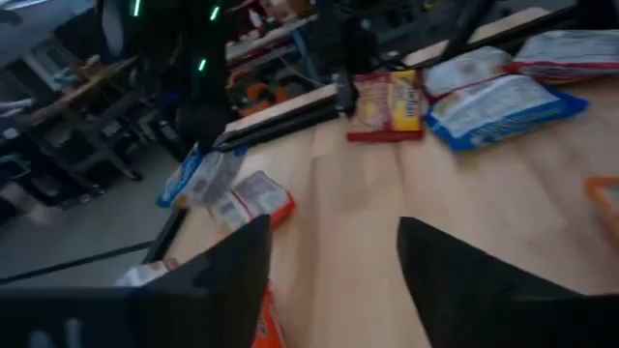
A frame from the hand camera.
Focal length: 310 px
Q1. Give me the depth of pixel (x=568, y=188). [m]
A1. 0.306 metres

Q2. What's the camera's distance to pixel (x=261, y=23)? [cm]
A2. 288.2 centimetres

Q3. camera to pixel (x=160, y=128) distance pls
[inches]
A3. 117.4 inches

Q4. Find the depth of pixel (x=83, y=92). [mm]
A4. 3110 millimetres

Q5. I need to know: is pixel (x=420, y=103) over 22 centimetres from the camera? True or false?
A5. true

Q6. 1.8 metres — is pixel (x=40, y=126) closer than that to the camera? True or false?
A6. false

